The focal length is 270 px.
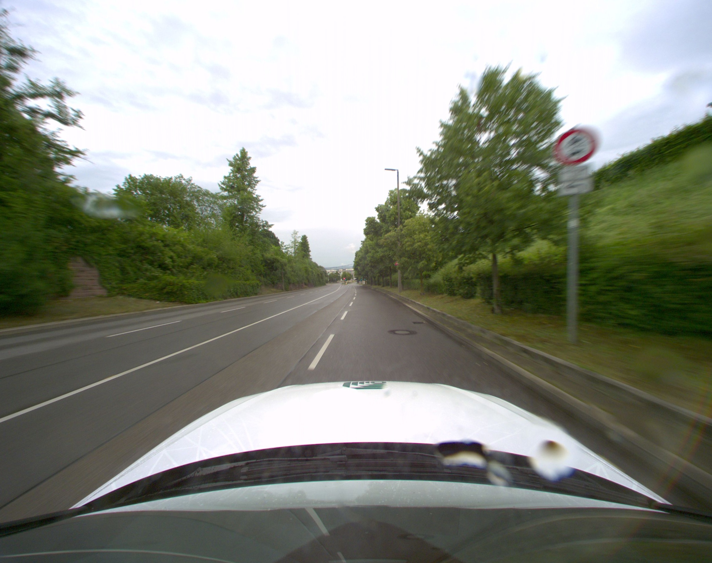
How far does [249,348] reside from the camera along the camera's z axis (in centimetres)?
618

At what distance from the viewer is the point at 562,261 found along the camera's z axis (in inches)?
257

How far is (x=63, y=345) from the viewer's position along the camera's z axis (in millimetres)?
6516

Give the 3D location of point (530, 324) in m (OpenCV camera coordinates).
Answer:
(3.96, 1.03, 6.22)

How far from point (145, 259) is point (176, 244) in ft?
7.62

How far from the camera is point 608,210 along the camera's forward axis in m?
14.8

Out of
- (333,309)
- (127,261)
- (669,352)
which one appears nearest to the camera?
(669,352)

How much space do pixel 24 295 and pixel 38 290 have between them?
0.64 meters

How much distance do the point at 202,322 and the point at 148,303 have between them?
745 centimetres

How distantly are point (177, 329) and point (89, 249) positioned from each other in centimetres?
958

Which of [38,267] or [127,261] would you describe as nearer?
[38,267]

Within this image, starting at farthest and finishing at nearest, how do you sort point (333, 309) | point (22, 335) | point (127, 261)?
point (127, 261), point (333, 309), point (22, 335)

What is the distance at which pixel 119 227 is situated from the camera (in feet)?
52.2

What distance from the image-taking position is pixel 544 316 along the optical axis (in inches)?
261

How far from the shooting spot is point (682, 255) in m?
3.52

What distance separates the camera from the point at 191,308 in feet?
50.1

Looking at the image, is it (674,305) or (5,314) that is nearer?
(674,305)

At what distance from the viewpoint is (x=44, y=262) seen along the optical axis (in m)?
10.0

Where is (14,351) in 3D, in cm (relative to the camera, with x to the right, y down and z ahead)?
(-774, 158, 595)

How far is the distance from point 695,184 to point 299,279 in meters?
47.0

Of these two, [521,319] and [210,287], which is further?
[210,287]

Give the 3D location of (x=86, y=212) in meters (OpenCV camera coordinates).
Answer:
(-14.12, -3.40, 13.69)

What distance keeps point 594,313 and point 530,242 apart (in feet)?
6.09
